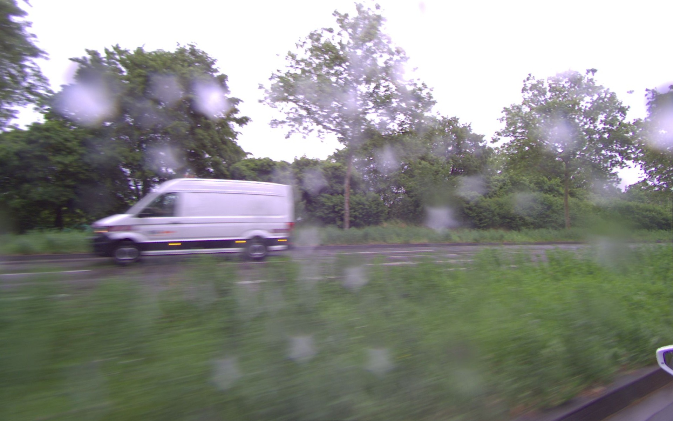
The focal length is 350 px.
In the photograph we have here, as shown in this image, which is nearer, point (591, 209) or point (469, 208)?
point (469, 208)

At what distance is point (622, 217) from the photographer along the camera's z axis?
3680 cm

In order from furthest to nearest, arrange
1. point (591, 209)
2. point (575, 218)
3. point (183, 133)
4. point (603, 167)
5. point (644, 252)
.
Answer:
point (591, 209), point (575, 218), point (603, 167), point (183, 133), point (644, 252)

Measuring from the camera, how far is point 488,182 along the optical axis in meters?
39.0

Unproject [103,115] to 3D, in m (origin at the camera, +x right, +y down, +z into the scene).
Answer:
(-13.56, -5.37, 19.84)

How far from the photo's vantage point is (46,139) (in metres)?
17.8

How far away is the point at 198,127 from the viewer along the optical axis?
69.1 ft

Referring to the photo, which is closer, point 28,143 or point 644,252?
point 644,252

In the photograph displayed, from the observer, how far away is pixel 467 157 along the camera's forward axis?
37406mm

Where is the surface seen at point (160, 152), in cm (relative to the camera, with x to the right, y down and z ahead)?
(-1056, -345, 2041)

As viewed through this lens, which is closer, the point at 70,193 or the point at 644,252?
the point at 644,252

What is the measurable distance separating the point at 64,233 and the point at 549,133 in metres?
25.6

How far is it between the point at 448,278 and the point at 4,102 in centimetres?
1865

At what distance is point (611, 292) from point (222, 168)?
21599 millimetres

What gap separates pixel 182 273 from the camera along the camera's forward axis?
33.6 feet

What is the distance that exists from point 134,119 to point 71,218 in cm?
892

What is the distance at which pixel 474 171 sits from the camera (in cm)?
3650

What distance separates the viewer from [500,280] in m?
5.96

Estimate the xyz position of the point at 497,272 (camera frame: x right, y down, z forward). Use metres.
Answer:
(2.65, 0.95, 5.78)

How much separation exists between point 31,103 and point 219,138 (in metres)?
11.0

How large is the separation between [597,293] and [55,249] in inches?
563

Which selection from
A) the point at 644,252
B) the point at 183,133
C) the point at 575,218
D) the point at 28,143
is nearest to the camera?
the point at 644,252

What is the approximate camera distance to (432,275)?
16.3ft
